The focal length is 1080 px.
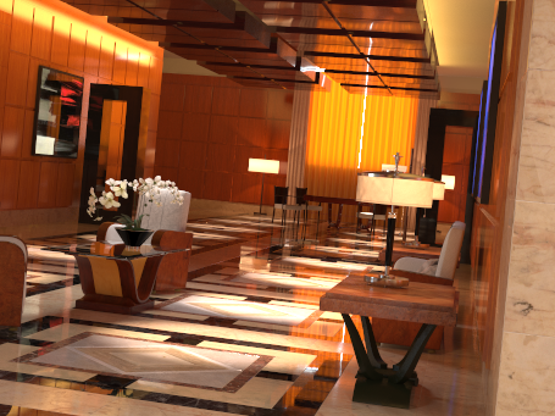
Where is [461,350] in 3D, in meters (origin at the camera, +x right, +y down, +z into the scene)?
(1.39, 1.08, 8.39)

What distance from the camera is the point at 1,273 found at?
7085 mm

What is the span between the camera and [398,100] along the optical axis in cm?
2946

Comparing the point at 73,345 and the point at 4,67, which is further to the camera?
the point at 4,67

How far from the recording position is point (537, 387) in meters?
5.00

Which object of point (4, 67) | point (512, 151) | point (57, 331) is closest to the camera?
point (512, 151)

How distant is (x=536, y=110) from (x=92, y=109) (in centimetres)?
1469

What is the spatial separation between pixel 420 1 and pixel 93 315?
23.0ft

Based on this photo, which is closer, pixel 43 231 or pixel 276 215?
pixel 43 231

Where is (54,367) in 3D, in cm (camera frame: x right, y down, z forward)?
(-128, 91, 613)

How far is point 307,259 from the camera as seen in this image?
15789 mm

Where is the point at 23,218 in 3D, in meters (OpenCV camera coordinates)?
(-4.07, 0.18, 17.11)

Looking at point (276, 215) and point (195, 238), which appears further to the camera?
point (276, 215)

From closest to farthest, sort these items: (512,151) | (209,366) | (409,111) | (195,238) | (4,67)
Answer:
(512,151), (209,366), (4,67), (195,238), (409,111)

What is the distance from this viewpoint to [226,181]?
3038 centimetres

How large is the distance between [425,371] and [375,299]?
5.30ft

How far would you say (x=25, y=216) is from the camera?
56.3 ft

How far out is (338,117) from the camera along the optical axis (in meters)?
29.7

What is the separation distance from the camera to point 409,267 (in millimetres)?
9706

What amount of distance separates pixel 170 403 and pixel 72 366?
929mm

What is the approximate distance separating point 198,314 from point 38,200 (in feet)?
30.3

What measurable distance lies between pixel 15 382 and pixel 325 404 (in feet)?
5.47

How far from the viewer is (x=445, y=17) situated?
1919 centimetres
